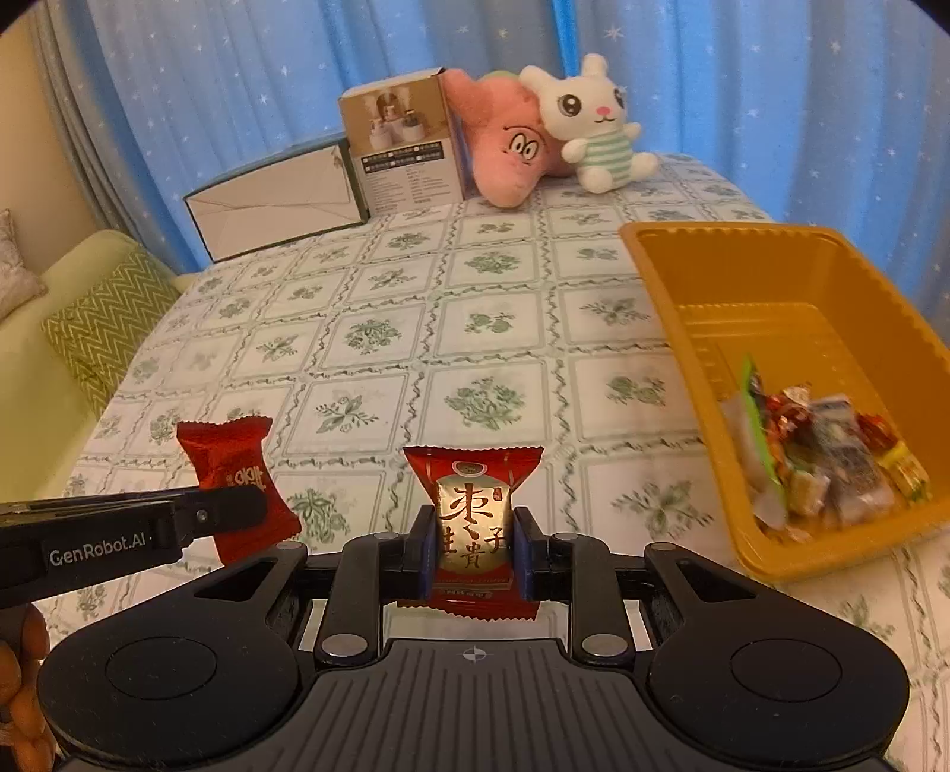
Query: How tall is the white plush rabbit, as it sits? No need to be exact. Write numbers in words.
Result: One hundred fifty-seven millimetres
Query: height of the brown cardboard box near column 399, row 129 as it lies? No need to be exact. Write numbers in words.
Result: One hundred seventy-four millimetres
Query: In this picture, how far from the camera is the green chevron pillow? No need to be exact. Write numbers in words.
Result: Eight hundred eighty-five millimetres
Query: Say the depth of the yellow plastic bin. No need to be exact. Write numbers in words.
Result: Three hundred six millimetres
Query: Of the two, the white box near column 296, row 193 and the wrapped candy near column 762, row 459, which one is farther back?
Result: The white box
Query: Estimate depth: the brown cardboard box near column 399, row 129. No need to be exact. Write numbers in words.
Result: Four hundred eighty-four millimetres
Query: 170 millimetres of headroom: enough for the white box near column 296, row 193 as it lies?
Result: Yes
